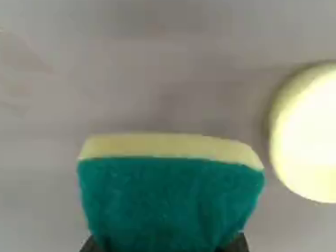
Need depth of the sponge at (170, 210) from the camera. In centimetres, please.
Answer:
11.6 cm
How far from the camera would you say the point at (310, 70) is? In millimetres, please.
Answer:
271 mm
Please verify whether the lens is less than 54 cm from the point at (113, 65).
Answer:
Yes
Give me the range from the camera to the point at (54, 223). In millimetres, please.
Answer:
334 mm
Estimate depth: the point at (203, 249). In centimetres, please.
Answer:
12.0 cm
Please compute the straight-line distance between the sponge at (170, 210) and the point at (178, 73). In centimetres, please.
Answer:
17.1 cm
